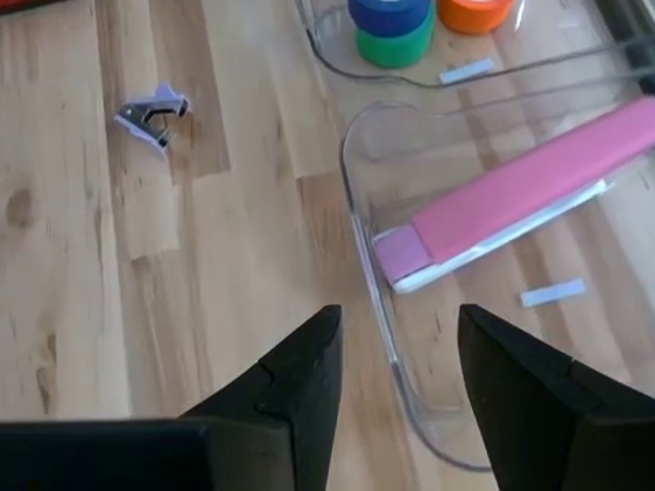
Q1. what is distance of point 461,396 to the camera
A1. Around 26.8 centimetres.

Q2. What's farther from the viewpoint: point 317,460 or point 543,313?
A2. The farther one is point 543,313.

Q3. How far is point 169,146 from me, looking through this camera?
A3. Depth: 34.1 centimetres.

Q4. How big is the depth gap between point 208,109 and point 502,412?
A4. Point 208,109 is farther by 27.1 centimetres.

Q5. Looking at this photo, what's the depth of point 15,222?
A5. Close to 33.1 centimetres.

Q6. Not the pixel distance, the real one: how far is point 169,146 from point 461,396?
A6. Approximately 27.0 centimetres.

